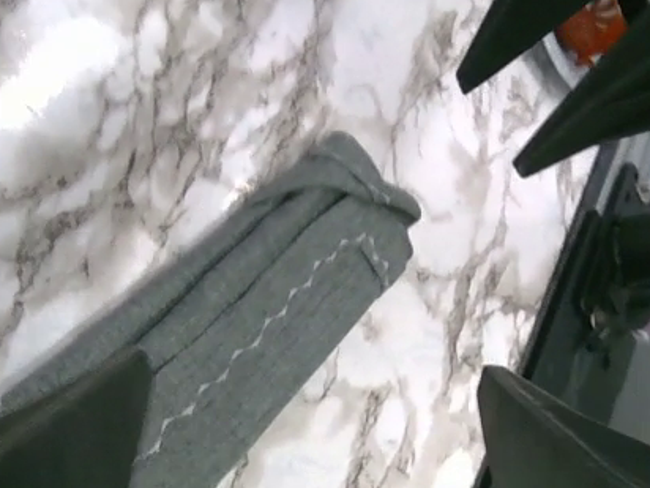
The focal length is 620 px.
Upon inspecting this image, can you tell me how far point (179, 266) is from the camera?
0.279 metres

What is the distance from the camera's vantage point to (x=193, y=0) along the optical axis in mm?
316

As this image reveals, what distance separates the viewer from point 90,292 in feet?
0.850

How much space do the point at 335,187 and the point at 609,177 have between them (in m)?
0.392

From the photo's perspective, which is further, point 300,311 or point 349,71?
point 349,71

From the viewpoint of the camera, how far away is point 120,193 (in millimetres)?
275

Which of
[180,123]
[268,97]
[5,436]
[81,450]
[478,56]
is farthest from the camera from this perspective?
[268,97]

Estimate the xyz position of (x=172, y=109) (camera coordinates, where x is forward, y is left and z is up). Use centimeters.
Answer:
(29.9, 7.2, 6.3)

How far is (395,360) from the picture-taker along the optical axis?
37.3cm

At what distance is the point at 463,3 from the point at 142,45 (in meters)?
0.273

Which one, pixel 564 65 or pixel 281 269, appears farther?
pixel 564 65

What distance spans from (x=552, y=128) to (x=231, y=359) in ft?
0.533

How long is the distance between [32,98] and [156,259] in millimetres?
82

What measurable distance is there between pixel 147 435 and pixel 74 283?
0.070m

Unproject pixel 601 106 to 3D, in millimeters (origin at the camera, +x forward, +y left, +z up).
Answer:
(211, -93, 46)

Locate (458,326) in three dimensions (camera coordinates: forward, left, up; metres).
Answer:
(0.418, -0.091, -0.056)

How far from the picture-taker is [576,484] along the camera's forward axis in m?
0.088

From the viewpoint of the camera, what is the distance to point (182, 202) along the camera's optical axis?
0.294 metres

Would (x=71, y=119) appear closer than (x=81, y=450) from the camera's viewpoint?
No

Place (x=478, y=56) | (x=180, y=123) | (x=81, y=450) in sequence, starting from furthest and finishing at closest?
(x=180, y=123) > (x=478, y=56) > (x=81, y=450)

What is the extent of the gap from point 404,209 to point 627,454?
0.864 ft

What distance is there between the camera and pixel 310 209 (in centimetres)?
31.3

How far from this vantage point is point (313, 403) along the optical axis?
327 mm
